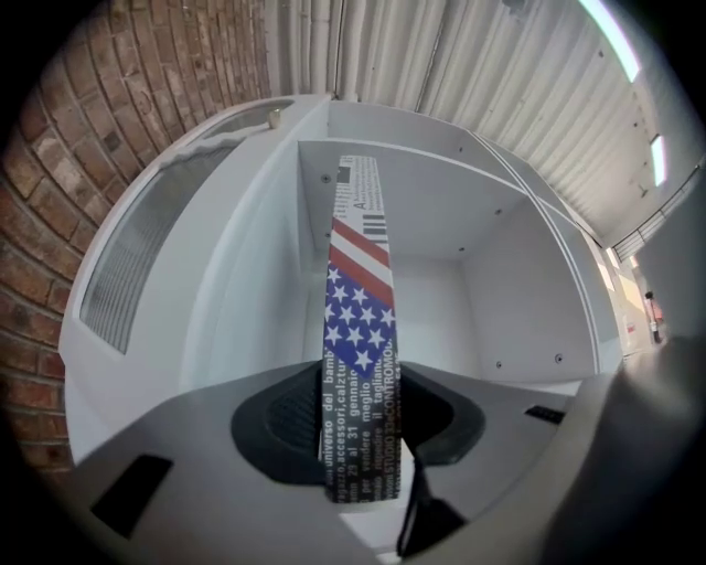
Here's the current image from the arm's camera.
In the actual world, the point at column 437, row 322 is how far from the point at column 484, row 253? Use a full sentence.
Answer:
distance from the point at column 437, row 322 to the point at column 484, row 253 is roughly 19.0 cm
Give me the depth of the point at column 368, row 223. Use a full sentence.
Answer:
The point at column 368, row 223 sits 10.8 cm from the camera.
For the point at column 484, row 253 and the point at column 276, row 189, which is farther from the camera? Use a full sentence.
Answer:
Seen from the camera, of the point at column 484, row 253 and the point at column 276, row 189 the further one is the point at column 484, row 253.
